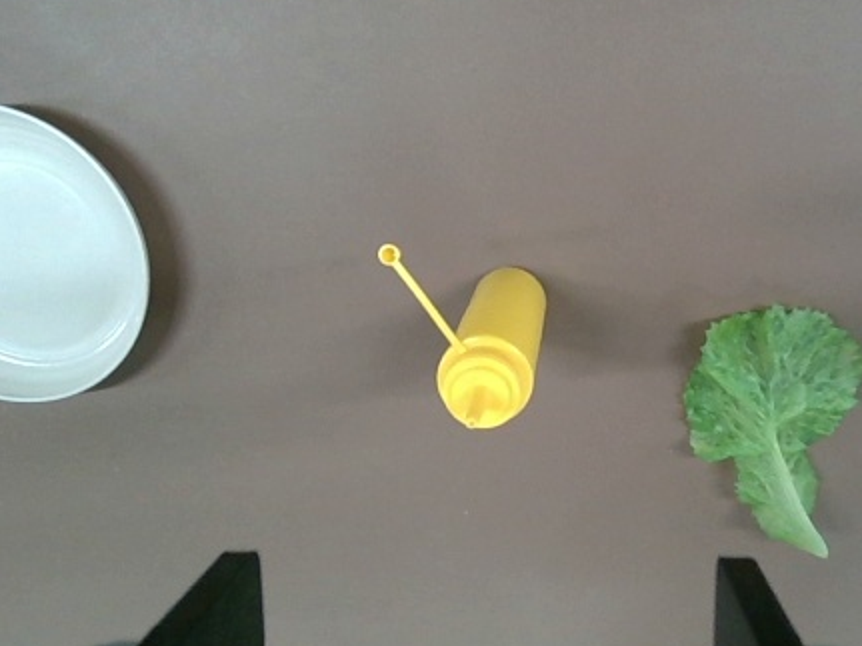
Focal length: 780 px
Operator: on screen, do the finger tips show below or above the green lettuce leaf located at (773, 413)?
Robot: below
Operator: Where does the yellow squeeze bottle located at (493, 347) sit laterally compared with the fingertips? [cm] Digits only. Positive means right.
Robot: -1.3
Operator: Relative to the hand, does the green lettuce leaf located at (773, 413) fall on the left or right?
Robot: right
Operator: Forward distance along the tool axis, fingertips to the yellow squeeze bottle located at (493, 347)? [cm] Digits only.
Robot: 21.0
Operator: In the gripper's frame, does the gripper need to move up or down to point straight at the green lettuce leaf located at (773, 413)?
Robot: down
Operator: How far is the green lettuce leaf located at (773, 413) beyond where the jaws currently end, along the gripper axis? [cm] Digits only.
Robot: 32.7
